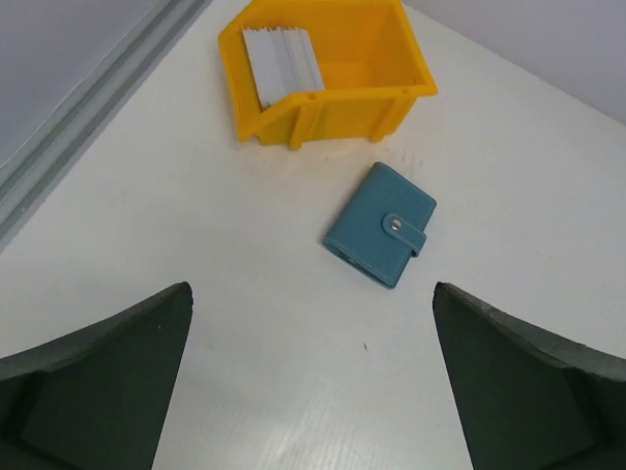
[INFO] the credit cards at pixel [282, 65] camera depth: 0.369 m
[INFO] point [78, 307] depth value: 0.308 m
[INFO] the yellow bin at pixel [339, 109] camera depth: 0.357 m
[INFO] measured distance the credit cards at pixel [282, 65] to the yellow bin at pixel [339, 109]: 0.067 m
